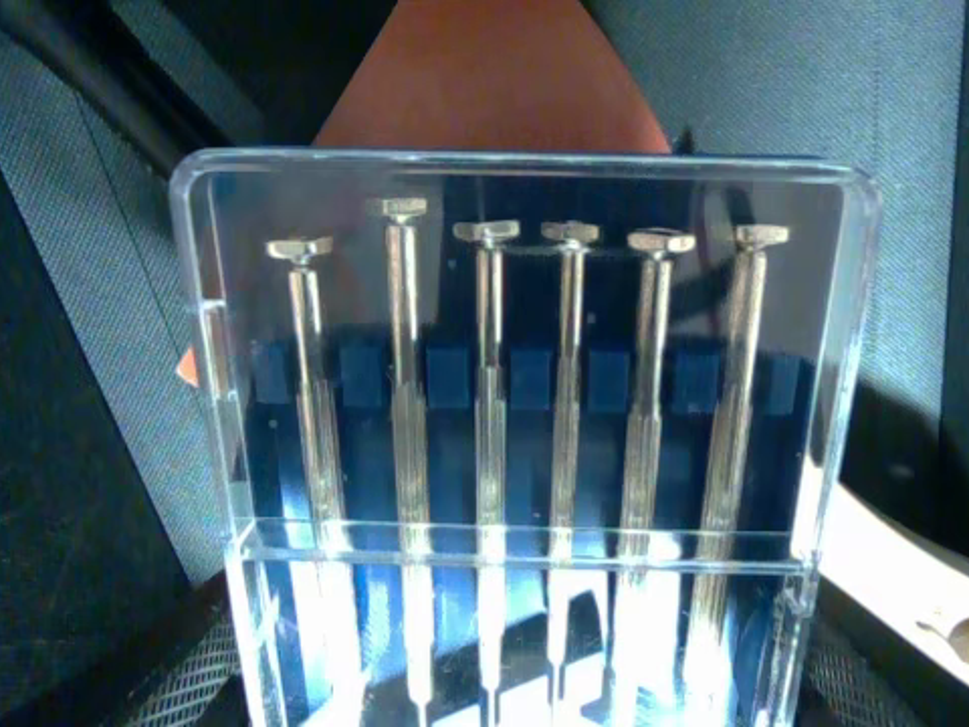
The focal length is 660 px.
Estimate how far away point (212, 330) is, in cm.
7.4
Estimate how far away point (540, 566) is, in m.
0.080
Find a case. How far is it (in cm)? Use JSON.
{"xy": [529, 342], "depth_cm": 7.4}
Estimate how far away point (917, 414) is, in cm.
16.1
